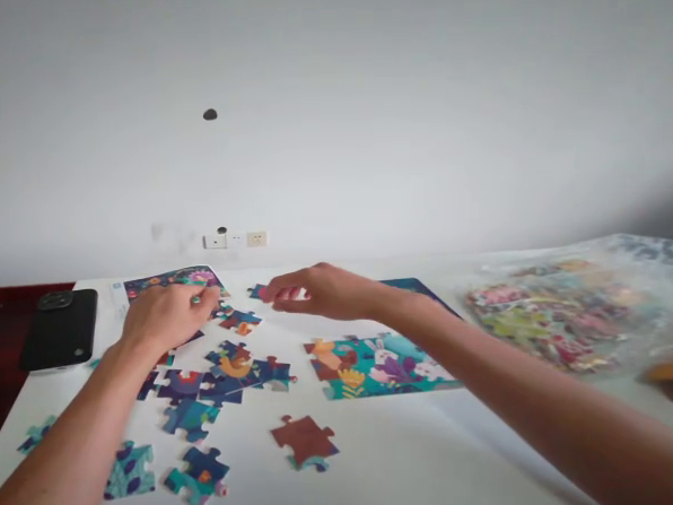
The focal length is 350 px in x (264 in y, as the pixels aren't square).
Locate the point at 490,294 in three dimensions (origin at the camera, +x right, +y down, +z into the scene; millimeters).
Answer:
(191, 79, 570)

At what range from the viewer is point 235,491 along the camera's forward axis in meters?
0.27

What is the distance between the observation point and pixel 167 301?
1.117 feet

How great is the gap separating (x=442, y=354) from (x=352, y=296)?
9.7 centimetres

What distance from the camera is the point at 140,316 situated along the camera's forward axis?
0.33 m

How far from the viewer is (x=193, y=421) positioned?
12.49 inches

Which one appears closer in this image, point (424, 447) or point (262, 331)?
point (424, 447)

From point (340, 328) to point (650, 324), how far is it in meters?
0.30

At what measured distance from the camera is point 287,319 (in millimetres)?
490

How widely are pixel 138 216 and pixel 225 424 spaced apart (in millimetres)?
1221

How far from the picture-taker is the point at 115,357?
0.942 ft

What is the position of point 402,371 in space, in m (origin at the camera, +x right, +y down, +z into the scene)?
(0.068, 0.179, 0.436)

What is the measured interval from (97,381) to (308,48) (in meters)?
1.29

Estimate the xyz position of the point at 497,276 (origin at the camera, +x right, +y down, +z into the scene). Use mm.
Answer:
(222, 50, 636)

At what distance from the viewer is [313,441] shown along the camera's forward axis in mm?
331

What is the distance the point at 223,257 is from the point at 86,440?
1247mm

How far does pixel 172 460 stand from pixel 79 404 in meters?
0.11

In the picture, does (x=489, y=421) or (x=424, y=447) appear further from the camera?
(x=489, y=421)

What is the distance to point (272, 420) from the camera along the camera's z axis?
0.34 m

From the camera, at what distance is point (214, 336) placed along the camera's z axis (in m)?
0.43
